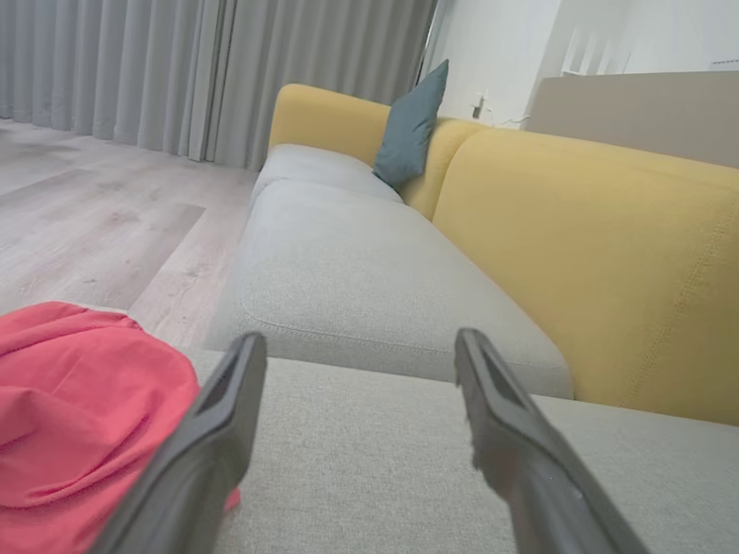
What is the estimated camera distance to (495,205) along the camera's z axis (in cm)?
125.8

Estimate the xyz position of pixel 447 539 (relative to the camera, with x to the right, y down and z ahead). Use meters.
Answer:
(0.050, 0.170, 0.302)

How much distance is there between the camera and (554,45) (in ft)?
5.971

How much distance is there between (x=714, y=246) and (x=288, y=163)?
1593mm

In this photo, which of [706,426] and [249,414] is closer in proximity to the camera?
[249,414]

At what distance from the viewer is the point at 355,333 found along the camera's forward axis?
2.202ft

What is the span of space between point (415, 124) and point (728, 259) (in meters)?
1.403

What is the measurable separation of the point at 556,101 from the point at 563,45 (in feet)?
0.887

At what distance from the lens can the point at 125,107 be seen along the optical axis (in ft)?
11.205

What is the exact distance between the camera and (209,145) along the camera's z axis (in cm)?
359.9

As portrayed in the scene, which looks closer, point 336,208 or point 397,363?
point 397,363

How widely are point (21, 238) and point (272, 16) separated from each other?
2.580m

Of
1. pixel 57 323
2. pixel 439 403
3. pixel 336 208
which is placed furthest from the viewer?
pixel 336 208

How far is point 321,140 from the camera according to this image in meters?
2.855

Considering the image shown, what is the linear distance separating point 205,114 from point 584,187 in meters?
3.157

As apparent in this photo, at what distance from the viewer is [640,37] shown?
1749mm

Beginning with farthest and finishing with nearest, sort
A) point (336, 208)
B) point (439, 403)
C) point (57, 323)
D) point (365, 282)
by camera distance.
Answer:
point (336, 208)
point (365, 282)
point (439, 403)
point (57, 323)

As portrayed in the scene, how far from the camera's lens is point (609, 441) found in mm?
473

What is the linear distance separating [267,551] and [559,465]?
250mm

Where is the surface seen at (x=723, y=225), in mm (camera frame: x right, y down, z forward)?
(476, -69, 654)

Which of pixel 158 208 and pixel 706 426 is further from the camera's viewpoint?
pixel 158 208

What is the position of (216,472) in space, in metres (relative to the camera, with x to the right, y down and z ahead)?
(-0.023, 0.030, 0.072)

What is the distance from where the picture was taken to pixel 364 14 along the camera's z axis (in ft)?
11.459
